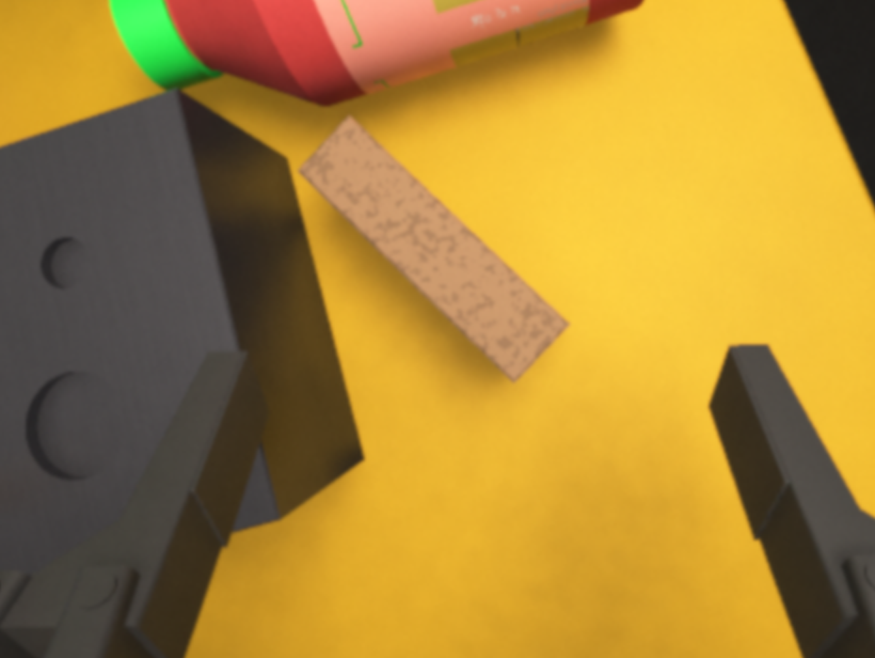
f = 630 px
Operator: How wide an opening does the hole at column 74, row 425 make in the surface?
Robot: approximately 2.3 cm
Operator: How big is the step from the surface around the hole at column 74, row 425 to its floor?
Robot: approximately 0.3 cm
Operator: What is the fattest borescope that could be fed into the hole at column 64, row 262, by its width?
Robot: approximately 1.1 cm
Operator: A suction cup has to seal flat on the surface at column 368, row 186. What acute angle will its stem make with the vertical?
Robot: approximately 0°
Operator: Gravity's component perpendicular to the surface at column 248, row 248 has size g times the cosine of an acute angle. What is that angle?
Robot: approximately 90°
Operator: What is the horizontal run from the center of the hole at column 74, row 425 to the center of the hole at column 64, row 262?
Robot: approximately 3.5 cm
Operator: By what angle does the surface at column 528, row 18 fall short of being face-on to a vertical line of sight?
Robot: approximately 81°
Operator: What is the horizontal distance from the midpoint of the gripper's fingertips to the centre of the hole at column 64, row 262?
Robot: approximately 9.6 cm
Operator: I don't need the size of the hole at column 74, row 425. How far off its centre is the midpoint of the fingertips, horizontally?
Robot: approximately 8.9 cm
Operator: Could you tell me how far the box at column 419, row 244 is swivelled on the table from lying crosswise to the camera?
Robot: approximately 44°
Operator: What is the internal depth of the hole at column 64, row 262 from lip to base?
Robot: approximately 0.3 cm
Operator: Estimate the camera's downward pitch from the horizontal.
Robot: approximately 80°
